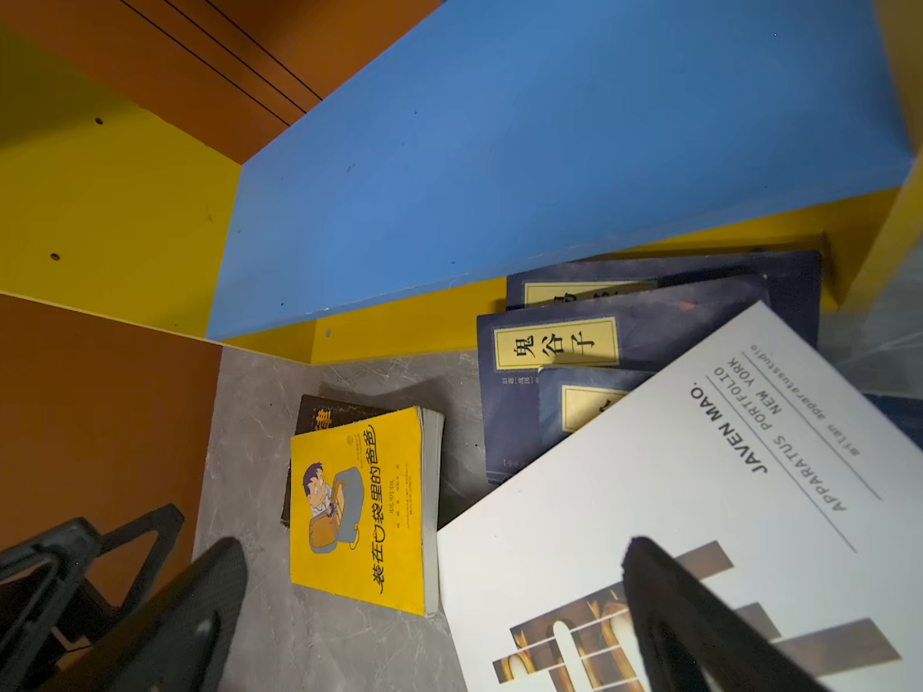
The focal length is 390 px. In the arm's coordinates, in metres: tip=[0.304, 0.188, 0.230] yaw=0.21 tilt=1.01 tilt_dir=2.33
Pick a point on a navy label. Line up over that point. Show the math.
Navy label: at (556, 343)
Spot straight below the gripper: (617, 513)
Gap right in the picture ≈ -0.032 m
Gap up in the picture ≈ 0.104 m
Picture right, in the arm's axes = (cos(yaw), sin(yaw)) = (cos(0.21), sin(0.21)) = (0.978, 0.208)
Picture up, in the arm's axes = (-sin(yaw), cos(yaw)) = (-0.208, 0.978)
Move = gap right * picture right + gap up * picture up = -0.032 * (0.978, 0.208) + 0.104 * (-0.208, 0.978) = (-0.053, 0.095) m
Target = tip + move = (0.304, 0.188) + (-0.053, 0.095) = (0.251, 0.283) m
Distance to move = sqrt((-0.053)^2 + 0.095^2) = 0.109 m
Lined up before moving (within 0.02 m)? 0.109 >= 0.02, so no
